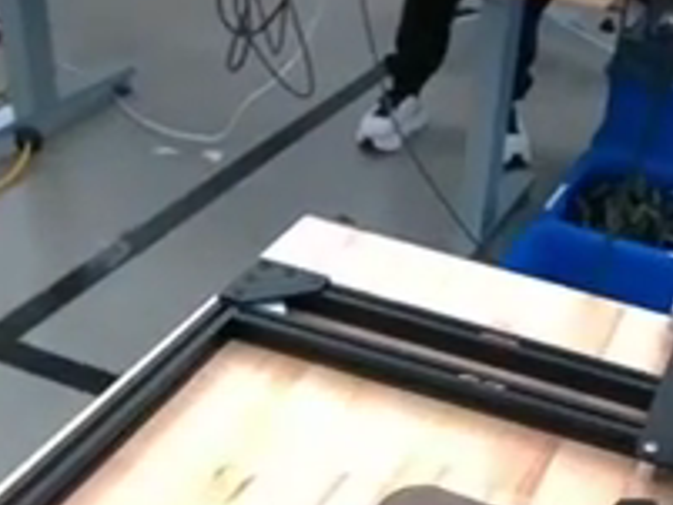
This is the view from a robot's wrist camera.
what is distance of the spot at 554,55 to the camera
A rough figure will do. around 12 feet
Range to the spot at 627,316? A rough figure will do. around 3 feet
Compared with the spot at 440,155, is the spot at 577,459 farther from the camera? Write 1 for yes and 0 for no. 0
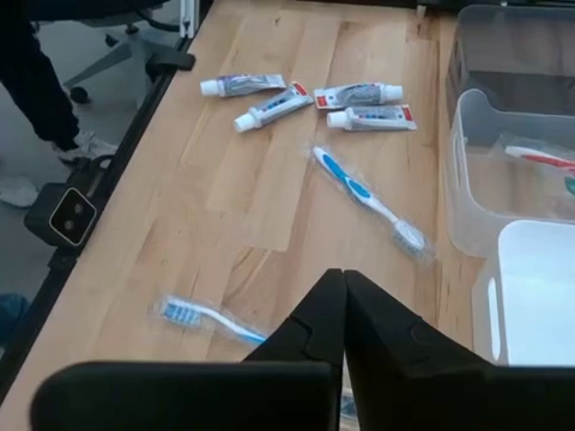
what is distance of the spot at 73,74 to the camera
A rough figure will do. around 6 feet
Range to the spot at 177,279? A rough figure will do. around 1 foot
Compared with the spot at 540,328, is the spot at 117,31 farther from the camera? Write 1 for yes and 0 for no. 1
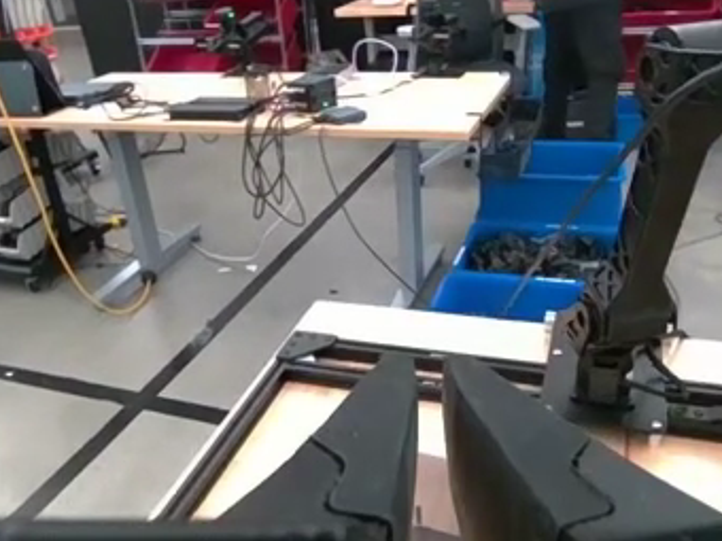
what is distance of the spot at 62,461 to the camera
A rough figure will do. around 7 feet
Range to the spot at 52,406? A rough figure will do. around 8 feet
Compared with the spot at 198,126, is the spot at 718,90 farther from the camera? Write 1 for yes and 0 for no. 0
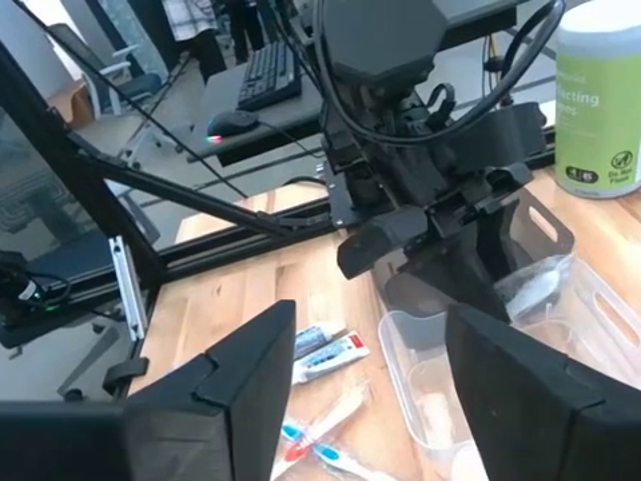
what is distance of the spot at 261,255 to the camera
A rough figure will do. around 2 feet
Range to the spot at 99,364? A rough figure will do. around 6 feet
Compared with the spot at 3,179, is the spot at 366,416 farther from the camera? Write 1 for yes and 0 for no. 0
